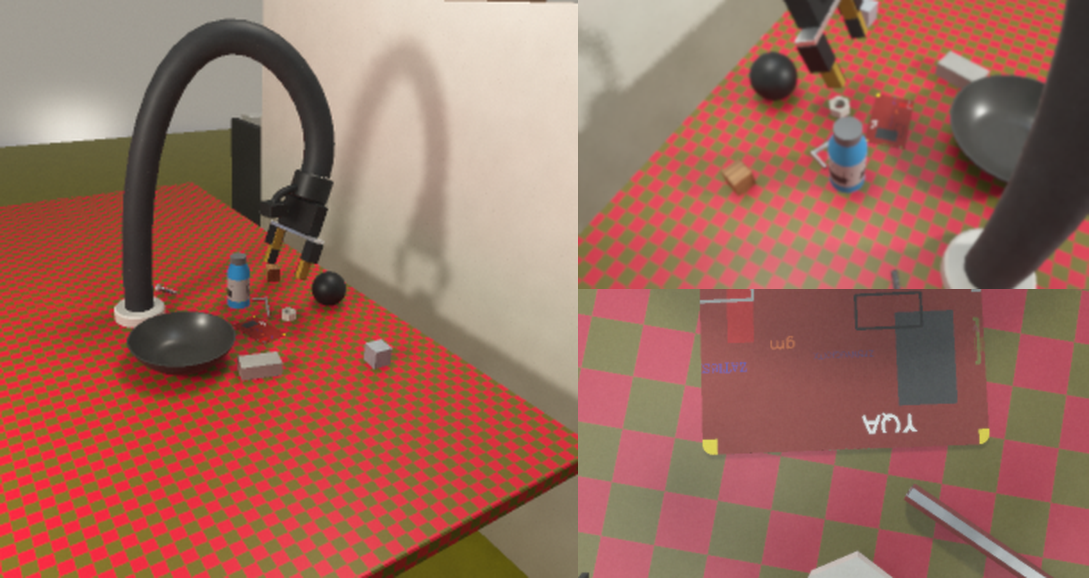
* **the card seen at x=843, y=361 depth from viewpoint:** 203 mm.
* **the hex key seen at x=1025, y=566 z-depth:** 193 mm.
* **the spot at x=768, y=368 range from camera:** 204 mm.
